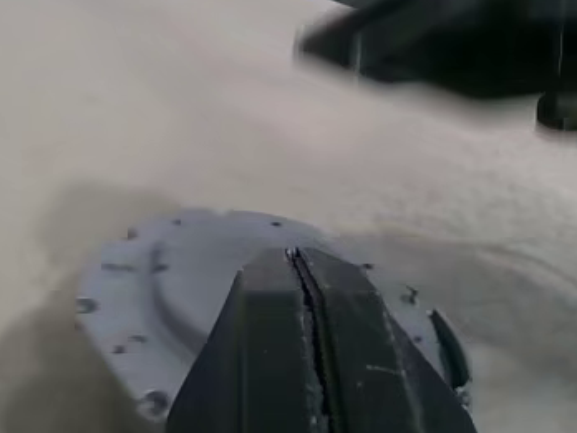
(1) In terms of depth, which comes first from the camera: point column 332, row 321 or the lid seen at column 186, row 277?
Solution: point column 332, row 321
(2) For this image, determine the depth of point column 408, row 201.
Solution: 327 mm
(3) I'd like the distance from the camera to point column 350, row 302.
Solution: 76 mm
(4) How distant is point column 350, row 302 from the lid seen at column 186, row 277?
Solution: 87 mm
(5) point column 20, row 340 or point column 332, row 422 nearer to camera
Solution: point column 332, row 422
(6) Along the viewing direction, how far away is point column 264, row 395?
Solution: 63 mm
(7) Tell me the distance from the viewpoint to point column 309, row 289.
Solution: 79 mm
